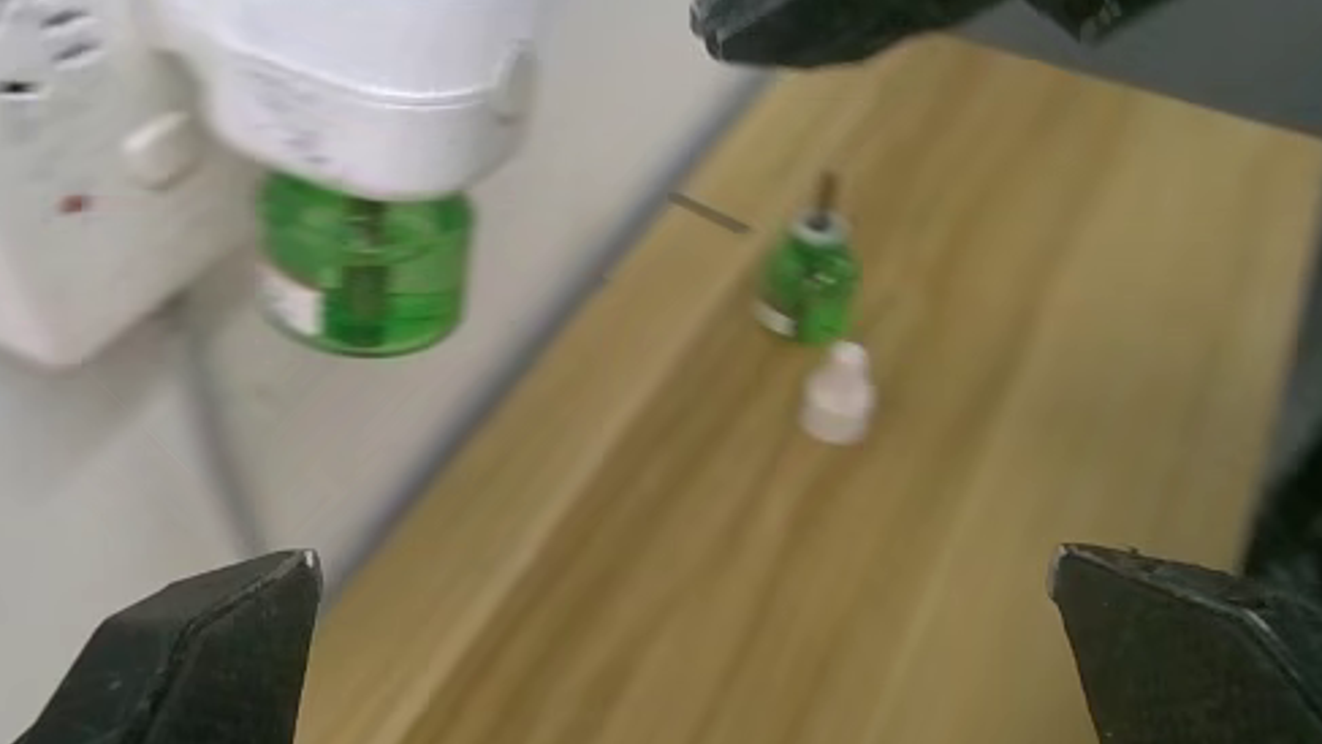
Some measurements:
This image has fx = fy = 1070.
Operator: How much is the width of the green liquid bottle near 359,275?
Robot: 3.9 cm.
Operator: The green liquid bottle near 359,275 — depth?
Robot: 20.0 cm.
